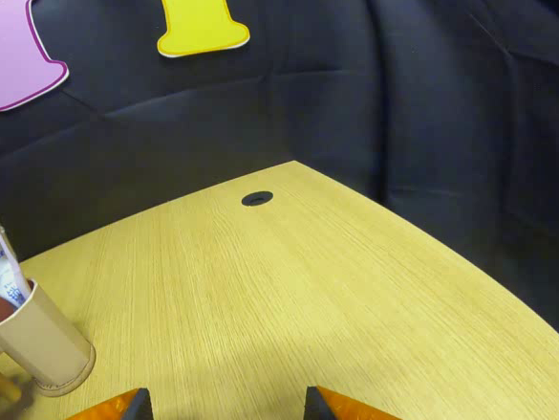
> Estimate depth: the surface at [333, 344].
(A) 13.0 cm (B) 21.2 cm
B
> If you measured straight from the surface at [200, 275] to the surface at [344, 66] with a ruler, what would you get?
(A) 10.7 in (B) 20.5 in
B
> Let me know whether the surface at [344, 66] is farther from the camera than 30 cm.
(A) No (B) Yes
B
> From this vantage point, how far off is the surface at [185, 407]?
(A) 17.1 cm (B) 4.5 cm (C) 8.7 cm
A
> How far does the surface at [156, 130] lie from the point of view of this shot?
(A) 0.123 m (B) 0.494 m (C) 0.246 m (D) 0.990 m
B
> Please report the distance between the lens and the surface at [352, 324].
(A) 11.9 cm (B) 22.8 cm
B
